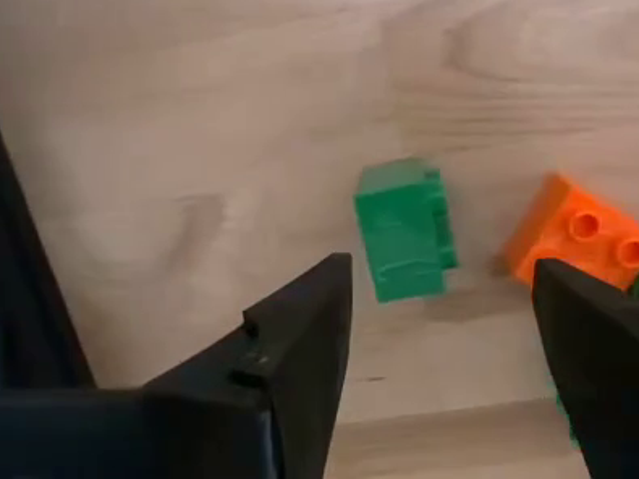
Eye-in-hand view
Measured left/right from the fingertips, the small orange block near column 579, row 230 sits 4.6 cm right.
Along where the gripper points, the separation between its tips and the small green block near column 402, row 227 is 3.3 cm.
The lateral offset of the small green block near column 402, row 227 from the gripper fingertips is 0.8 cm left.
